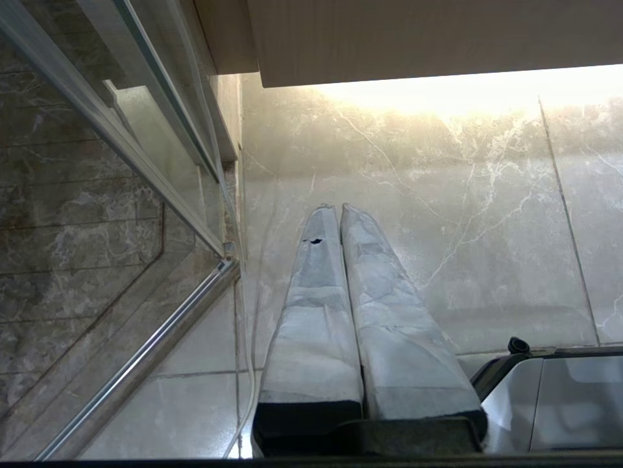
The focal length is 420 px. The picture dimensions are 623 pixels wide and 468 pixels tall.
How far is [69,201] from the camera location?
68.4 cm

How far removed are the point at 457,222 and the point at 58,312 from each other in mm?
651

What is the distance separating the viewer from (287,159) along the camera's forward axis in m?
0.747

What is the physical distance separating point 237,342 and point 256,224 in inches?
7.66

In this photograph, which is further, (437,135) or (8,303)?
(437,135)

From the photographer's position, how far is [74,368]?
1.993ft

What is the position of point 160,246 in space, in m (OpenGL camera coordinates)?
(-0.243, -0.021, -0.668)

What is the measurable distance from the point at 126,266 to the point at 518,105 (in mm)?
733

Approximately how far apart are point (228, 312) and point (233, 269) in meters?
0.069

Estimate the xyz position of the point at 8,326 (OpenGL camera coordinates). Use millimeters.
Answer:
(-461, -141, -624)

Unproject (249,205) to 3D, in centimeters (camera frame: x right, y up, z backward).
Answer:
(-10.8, 4.8, -72.3)

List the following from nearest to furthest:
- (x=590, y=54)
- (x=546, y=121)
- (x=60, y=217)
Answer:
(x=590, y=54), (x=60, y=217), (x=546, y=121)

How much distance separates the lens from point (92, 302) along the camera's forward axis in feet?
2.085

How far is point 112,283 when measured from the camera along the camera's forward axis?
2.119 feet

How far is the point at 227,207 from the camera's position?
67.1 centimetres

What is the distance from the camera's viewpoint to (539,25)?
525 mm

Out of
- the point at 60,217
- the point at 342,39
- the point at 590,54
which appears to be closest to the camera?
the point at 342,39

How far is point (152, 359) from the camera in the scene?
2.022 feet

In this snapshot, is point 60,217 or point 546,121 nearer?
point 60,217

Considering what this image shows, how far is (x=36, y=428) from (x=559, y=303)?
811mm

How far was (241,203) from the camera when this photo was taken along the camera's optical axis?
2.345 ft

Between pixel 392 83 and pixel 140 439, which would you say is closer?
pixel 140 439

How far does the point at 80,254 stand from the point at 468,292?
2.039 ft
